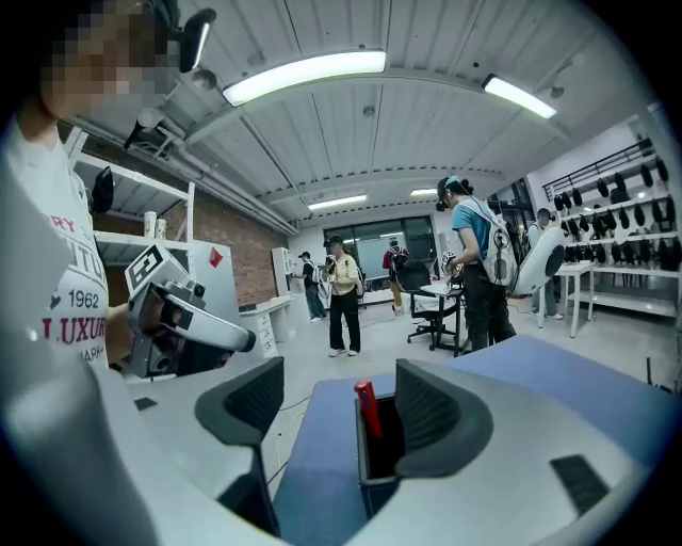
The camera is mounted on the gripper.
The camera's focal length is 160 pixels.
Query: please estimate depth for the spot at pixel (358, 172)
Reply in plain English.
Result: Looking through the camera, the spot at pixel (358, 172) is about 2625 mm away.
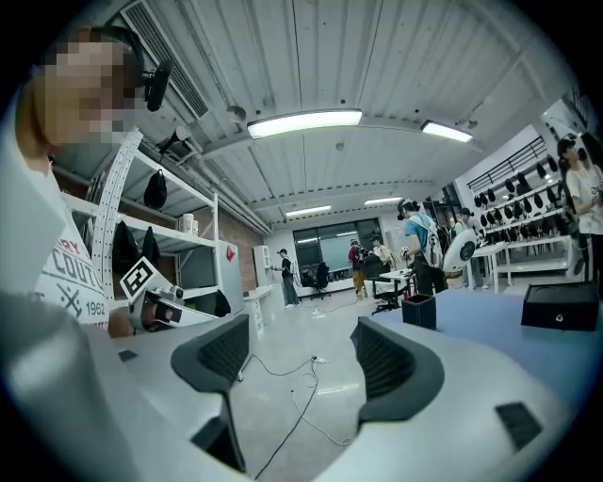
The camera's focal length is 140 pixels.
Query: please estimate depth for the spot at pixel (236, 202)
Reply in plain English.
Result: Looking through the camera, the spot at pixel (236, 202) is about 2598 mm away.
